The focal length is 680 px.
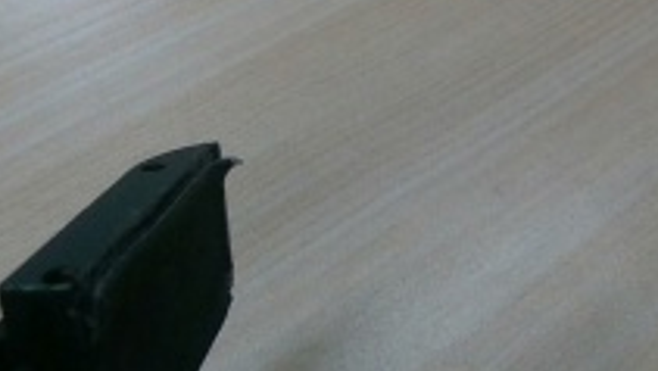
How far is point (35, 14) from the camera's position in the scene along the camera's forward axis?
17.8 cm

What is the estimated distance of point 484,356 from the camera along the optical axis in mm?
117

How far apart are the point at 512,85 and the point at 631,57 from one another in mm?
29

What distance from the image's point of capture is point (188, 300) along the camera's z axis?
0.283 feet

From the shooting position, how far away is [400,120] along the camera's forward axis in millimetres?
146

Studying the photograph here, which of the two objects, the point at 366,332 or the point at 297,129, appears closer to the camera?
the point at 366,332

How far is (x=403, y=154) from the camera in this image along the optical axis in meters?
0.141

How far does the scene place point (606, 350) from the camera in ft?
0.374

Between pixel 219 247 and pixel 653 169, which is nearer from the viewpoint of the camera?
pixel 219 247

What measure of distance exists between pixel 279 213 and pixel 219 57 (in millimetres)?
46

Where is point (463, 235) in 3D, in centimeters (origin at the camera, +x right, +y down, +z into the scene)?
(2.6, 1.0, 13.0)

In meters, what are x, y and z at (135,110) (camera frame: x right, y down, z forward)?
(-0.042, -0.017, 0.157)

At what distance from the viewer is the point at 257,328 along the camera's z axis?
12.7 cm

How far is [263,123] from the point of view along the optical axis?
151 millimetres

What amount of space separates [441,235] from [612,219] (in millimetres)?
34

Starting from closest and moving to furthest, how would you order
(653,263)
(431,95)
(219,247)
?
(219,247) → (653,263) → (431,95)

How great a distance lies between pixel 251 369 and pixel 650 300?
7.2cm

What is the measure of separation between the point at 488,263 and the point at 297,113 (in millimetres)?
54

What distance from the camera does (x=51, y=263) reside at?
2.78 inches

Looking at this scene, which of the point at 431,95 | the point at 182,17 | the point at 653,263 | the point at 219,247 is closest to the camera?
the point at 219,247

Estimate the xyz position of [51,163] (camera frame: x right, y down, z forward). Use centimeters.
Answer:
(-5.7, -0.5, 15.3)

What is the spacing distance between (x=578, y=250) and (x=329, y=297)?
47 millimetres

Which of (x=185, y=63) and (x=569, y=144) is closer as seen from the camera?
(x=569, y=144)
